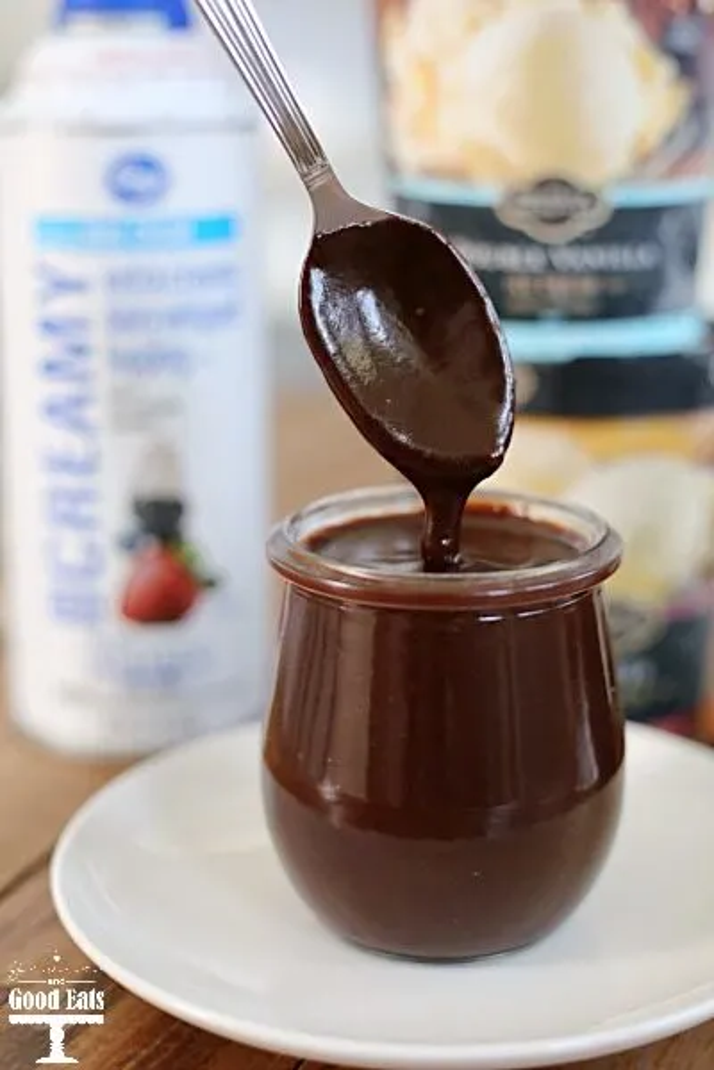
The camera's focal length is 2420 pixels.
Measure the spoon bowl near (407, 345) for me, longest side. Report lengths in mm.
Answer:
63 millimeters.
What's the minimum gripper opening that fits around the spoon bowl near (407, 345)? Report lengths in mm.
Answer:
36 millimeters.
What gripper opening do I need for the glass jar near (443, 730)? Report lengths in mm.
Answer:
69 millimeters.
Looking at this photo, what's the depth of the spoon bowl near (407, 345)? Report lengths in mm.
Answer:
486 millimeters.
What's the end-to-end length of the jar rim near (443, 585)? Report lengths in mm.
Answer:
69 millimeters.
Quick one: depth of the jar rim near (443, 585)? Report lengths in mm.
Answer:
459 millimeters.
How far away does the glass jar near (443, 730) sit from the point where this was shot? Report lengths in mm.
Answer:
464 millimeters.
